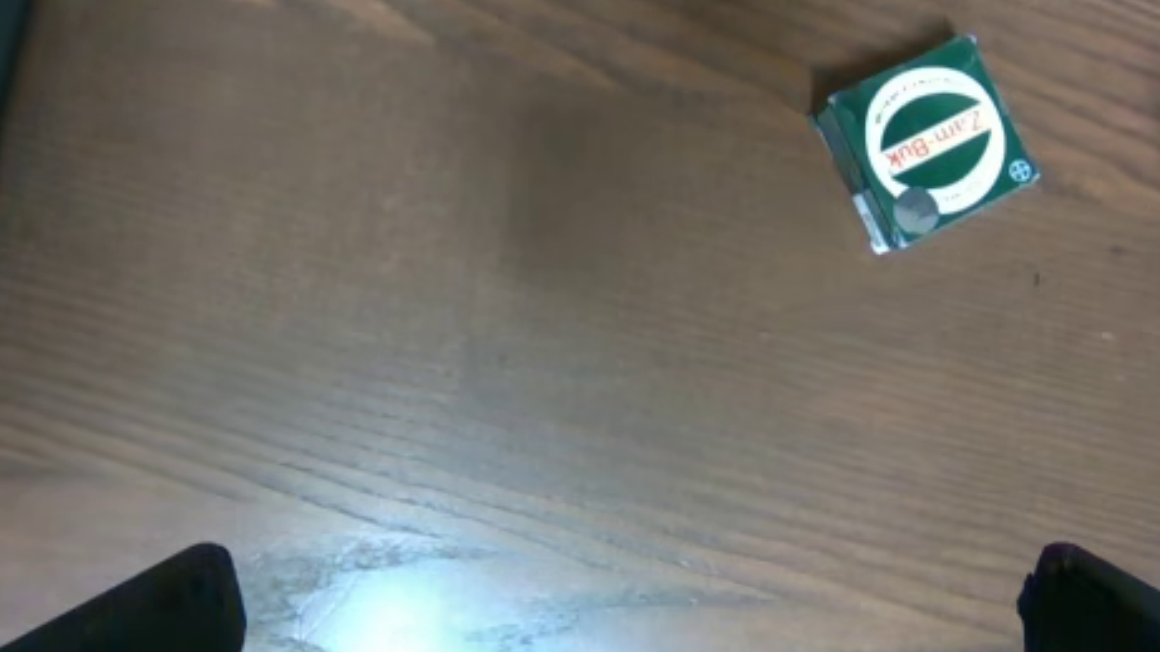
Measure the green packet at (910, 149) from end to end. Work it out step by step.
Actual span: about 6.5 cm
Opposite edges: (846, 181), (1002, 105)
Span in the image = sqrt((1002 - 846)^2 + (181 - 105)^2) = 174 px
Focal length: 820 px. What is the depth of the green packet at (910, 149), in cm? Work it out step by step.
Depth = focal length * actual span / span in the image = 820 * 6.5 / 174 = 30.6 cm
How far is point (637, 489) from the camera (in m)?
0.310
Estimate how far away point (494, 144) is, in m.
0.312
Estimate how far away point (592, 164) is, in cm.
31.5
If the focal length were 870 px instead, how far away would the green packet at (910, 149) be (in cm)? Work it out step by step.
Depth = focal length * actual span / span in the image = 870 * 6.5 / 174 = 32.5 cm
